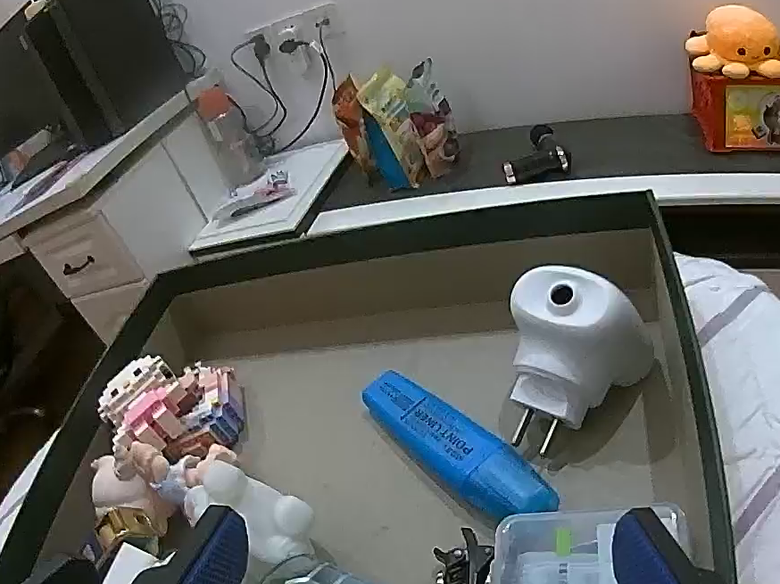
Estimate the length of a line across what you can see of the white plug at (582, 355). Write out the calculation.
Physical span: about 5.6 cm
Edges: (582, 269), (582, 422)
Span in the image = 422 - 269 = 153 px
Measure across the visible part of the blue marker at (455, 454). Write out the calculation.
Physical span: about 2.8 cm
Edges: (433, 480), (481, 426)
Span in the image = sqrt((481 - 433)^2 + (480 - 426)^2) = 72 px
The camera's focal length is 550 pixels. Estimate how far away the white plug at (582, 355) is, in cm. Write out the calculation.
Depth = focal length * physical span / span in the image = 550 * 5.6 / 153 = 20.1 cm
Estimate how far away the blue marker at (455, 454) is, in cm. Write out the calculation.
Depth = focal length * physical span / span in the image = 550 * 2.8 / 72 = 21.4 cm
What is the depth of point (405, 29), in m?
1.037
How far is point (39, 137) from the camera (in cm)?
130.6
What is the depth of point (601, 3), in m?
0.903
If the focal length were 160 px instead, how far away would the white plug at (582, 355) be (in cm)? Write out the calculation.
Depth = focal length * physical span / span in the image = 160 * 5.6 / 153 = 5.9 cm
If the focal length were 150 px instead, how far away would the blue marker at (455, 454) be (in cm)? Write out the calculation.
Depth = focal length * physical span / span in the image = 150 * 2.8 / 72 = 5.8 cm
